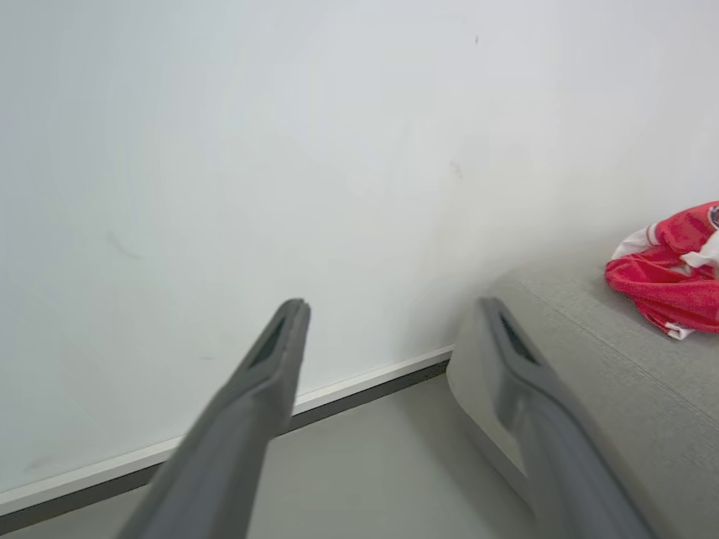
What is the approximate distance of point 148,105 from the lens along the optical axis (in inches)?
14.22

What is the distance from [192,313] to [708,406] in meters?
0.55

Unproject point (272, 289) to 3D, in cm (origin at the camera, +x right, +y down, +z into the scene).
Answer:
(-10.9, 2.6, 52.0)

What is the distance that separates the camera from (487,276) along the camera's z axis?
2.444 feet

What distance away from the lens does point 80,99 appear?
0.34m

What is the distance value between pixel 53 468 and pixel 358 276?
0.44 meters

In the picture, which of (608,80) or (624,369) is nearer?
(624,369)

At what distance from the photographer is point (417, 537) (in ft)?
1.75

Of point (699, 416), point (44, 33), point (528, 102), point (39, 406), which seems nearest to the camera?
point (44, 33)

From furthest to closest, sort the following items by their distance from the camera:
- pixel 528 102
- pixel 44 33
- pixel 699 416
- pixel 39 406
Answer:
pixel 528 102, pixel 39 406, pixel 699 416, pixel 44 33

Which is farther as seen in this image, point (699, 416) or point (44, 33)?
point (699, 416)

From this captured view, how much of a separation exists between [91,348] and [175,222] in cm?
16.4

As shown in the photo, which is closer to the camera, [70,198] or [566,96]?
[70,198]

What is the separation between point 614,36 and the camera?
0.60 m

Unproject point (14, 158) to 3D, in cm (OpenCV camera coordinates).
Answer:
(-27.6, -8.9, 33.2)

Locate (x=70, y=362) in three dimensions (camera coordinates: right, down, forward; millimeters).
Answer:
(-303, 98, 434)

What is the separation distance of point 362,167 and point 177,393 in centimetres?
36.6

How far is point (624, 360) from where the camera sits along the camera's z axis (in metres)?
0.42

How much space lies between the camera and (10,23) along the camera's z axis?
29.4 centimetres

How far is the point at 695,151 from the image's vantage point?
0.91 m

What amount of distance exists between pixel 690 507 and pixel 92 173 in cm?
62.8

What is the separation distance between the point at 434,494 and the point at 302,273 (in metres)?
0.38

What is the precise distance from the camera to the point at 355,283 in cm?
58.7
